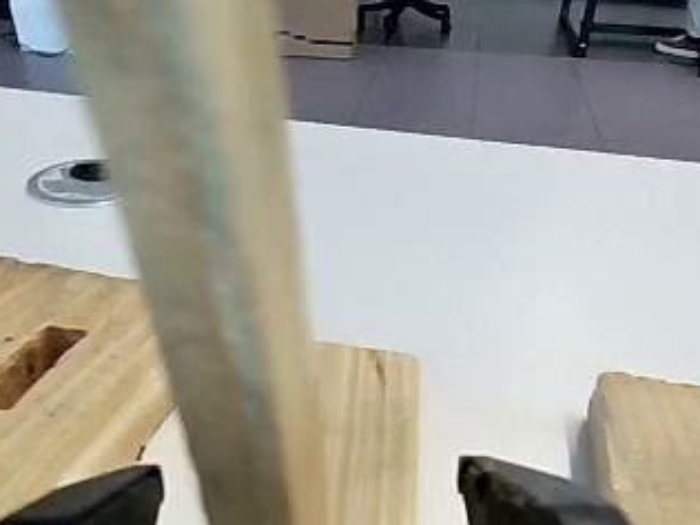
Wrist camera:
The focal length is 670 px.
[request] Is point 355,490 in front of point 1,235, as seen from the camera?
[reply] Yes.
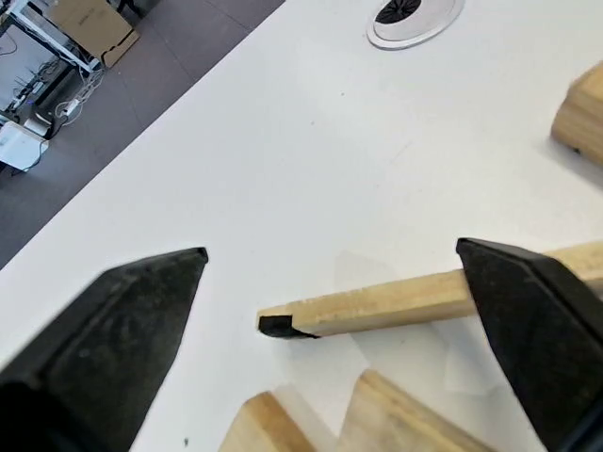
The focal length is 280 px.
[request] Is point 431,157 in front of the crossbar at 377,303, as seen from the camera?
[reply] No.
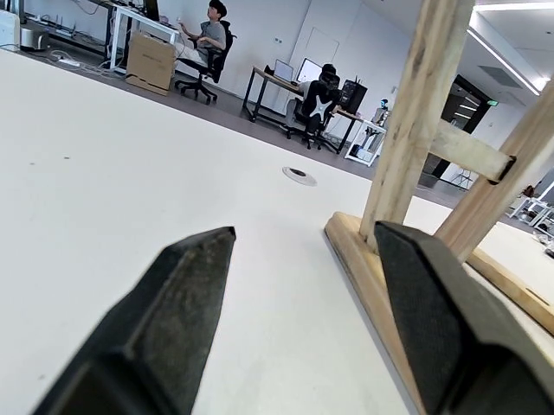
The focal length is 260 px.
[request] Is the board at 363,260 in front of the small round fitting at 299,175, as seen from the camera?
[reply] Yes.
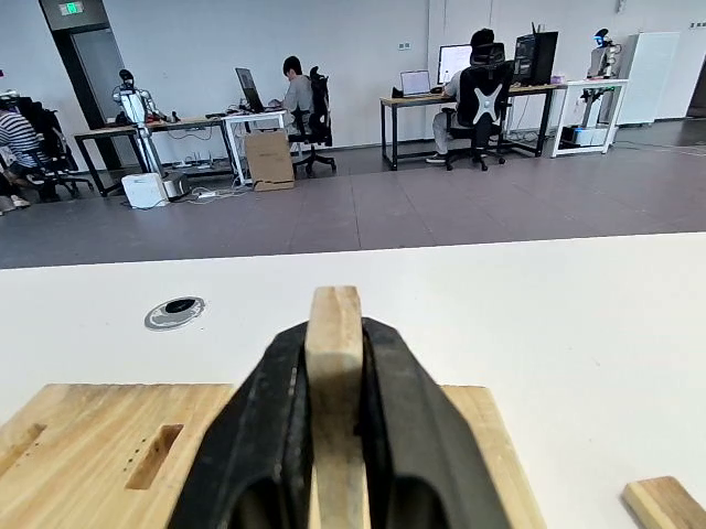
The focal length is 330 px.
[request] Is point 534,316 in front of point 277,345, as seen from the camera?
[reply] No.
